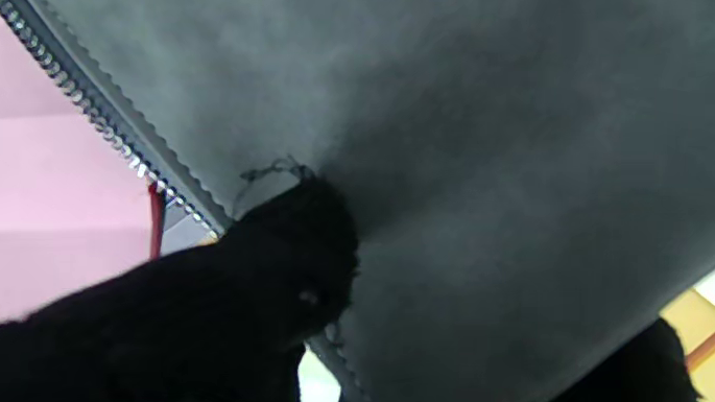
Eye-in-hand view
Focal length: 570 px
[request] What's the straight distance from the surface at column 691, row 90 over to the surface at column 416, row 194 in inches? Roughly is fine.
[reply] 2 inches
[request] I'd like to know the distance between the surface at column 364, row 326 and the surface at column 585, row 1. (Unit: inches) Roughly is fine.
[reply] It comes to 3 inches.
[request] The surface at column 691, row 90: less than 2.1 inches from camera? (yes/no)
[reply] no
